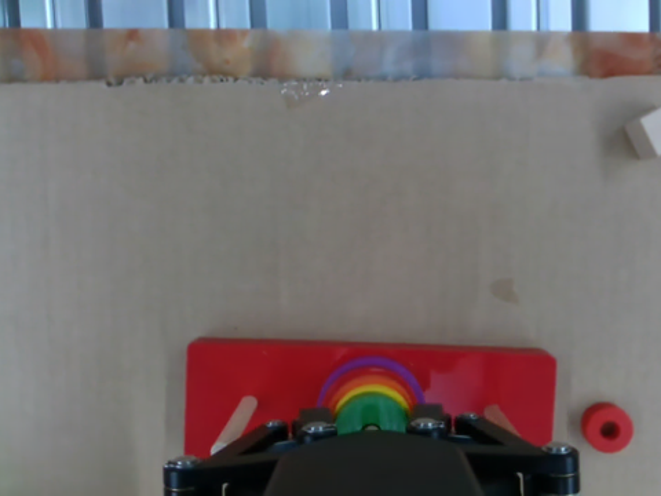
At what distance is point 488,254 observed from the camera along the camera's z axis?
1.009 ft

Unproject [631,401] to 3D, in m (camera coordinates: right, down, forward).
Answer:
(0.154, 0.079, 0.308)

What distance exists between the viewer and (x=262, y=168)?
0.310 m

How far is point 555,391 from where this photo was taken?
0.965ft

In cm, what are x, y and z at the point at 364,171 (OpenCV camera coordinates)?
(1.7, -3.8, 30.8)

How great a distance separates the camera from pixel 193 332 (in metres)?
0.316

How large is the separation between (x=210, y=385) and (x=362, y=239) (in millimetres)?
102

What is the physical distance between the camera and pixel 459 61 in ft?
1.013

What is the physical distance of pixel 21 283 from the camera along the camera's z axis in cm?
31.9

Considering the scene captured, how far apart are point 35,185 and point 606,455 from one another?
316 mm

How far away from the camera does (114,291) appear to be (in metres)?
0.317

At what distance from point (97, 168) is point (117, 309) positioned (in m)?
0.069

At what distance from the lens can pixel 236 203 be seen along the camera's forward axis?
1.023 feet

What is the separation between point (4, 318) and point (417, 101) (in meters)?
0.230

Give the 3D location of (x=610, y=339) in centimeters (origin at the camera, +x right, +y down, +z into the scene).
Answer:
(14.2, 4.7, 30.7)

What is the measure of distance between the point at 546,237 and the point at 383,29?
5.18 inches

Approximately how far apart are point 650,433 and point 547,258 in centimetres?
10.6

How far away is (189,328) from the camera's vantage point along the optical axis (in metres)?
0.316
